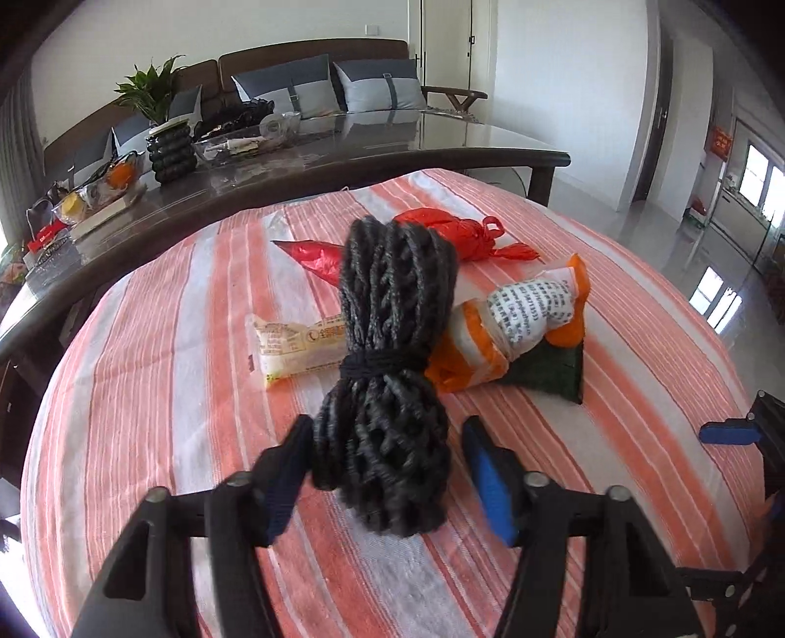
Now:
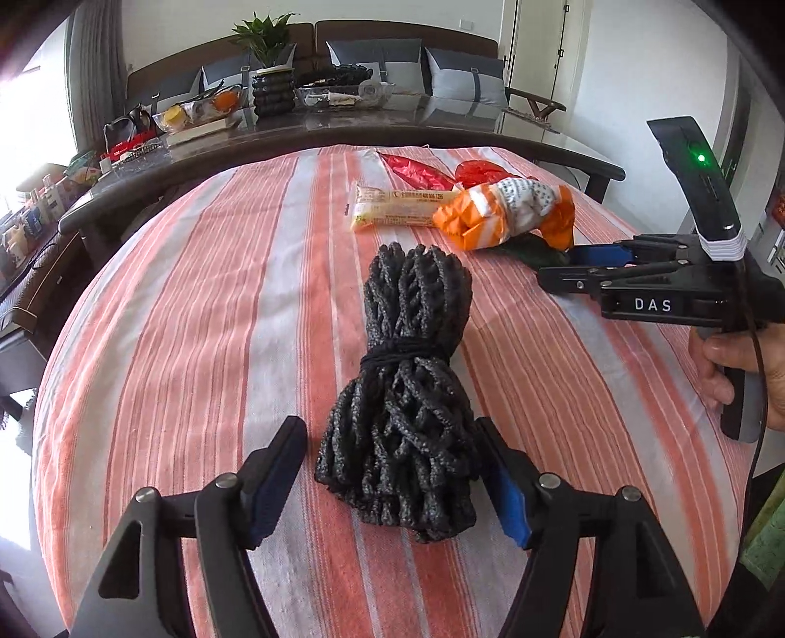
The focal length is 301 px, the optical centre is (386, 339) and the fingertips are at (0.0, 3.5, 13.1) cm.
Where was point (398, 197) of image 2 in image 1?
[316, 339]
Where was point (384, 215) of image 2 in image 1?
[304, 368]
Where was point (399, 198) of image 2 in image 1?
[318, 340]
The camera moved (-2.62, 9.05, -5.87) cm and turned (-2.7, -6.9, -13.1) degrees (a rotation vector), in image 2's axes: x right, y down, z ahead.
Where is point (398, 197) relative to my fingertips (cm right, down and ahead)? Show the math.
In image 1: (316, 339)
Lens distortion: too large to triangulate
Depth by eye ~ 21.0 cm
Right of the camera ~ 0.9 cm
Down from the camera ~ -10.7 cm
Offset = (right, down, depth) - fingertips = (0.9, -10.7, 21.0) - (0.0, 3.5, 13.1) = (0.9, -14.2, 7.9) cm
Between the fingers? no
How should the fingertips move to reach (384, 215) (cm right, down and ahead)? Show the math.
In image 1: (304, 368)
Lens distortion: small
Corrected for the turn = (304, 368) rotated by (2.7, 6.9, 13.1) degrees = (339, 339)
Parallax in y = 339 - 215 = 124 px
Pixels from centre = 339 - 339 = 0 px
Depth = (focal length * move down - pixels from centre * move ahead) / parallax = (301 * 9.05 - 0 * (-5.87)) / 124 = (2724.05 - 0) / 124 = 2724.05 / 124 = 22.0 cm
Right of the camera ~ -0.1 cm
Down from the camera ~ -9.6 cm
Offset = (right, down, depth) - fingertips = (-0.1, -9.6, 22.0) - (0.0, 3.5, 13.1) = (-0.1, -13.1, 8.9) cm
Between the fingers? no
